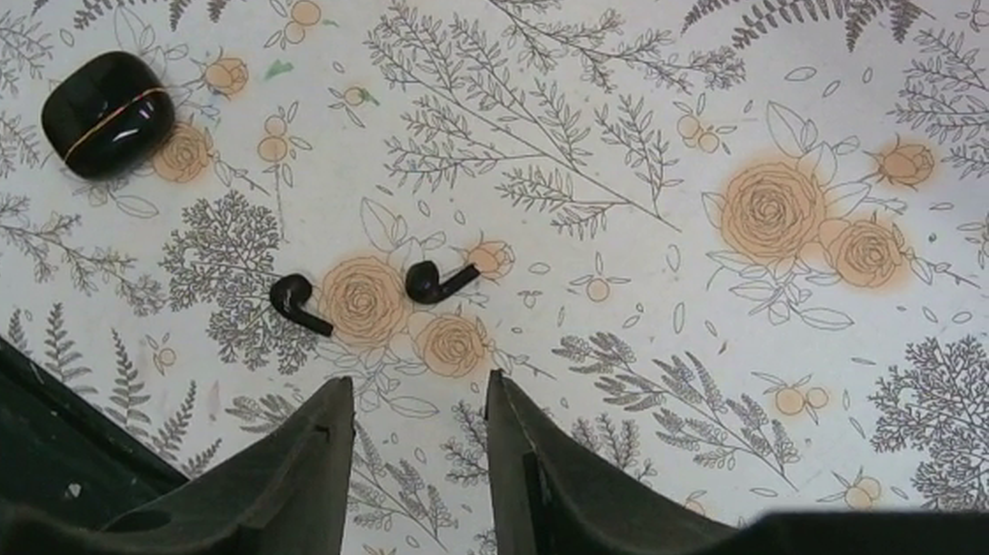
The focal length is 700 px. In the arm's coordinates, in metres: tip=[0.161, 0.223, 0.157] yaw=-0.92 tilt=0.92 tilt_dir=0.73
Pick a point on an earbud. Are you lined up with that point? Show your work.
Earbud: at (290, 293)
Going straight down, the gripper lands at: (459, 365)
Gap right in the image ~ -0.070 m
Gap up in the image ~ 0.029 m
Image right, in the arm's axes = (cos(yaw), sin(yaw)) = (cos(-0.92), sin(-0.92)) = (0.606, -0.796)
Image up, in the arm's axes = (-sin(yaw), cos(yaw)) = (0.796, 0.606)
Move = gap right * image right + gap up * image up = -0.070 * (0.606, -0.796) + 0.029 * (0.796, 0.606) = (-0.019, 0.073) m
Goal = tip + move = (0.161, 0.223) + (-0.019, 0.073) = (0.142, 0.296) m
Length of the move = sqrt((-0.019)**2 + 0.073**2) = 0.075 m
Lined up (within 0.02 m)? 0.075 >= 0.02, so no
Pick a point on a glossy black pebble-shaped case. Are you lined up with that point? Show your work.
Glossy black pebble-shaped case: at (104, 120)
Going straight down, the gripper lands at: (459, 365)
Gap right in the image ~ -0.144 m
Gap up in the image ~ 0.100 m
Image right, in the arm's axes = (cos(yaw), sin(yaw)) = (cos(-0.92), sin(-0.92)) = (0.606, -0.796)
Image up, in the arm's axes = (-sin(yaw), cos(yaw)) = (0.796, 0.606)
Move = gap right * image right + gap up * image up = -0.144 * (0.606, -0.796) + 0.100 * (0.796, 0.606) = (-0.008, 0.175) m
Goal = tip + move = (0.161, 0.223) + (-0.008, 0.175) = (0.153, 0.398) m
Length of the move = sqrt((-0.008)**2 + 0.175**2) = 0.175 m
Lined up (within 0.02 m)? 0.175 >= 0.02, so no
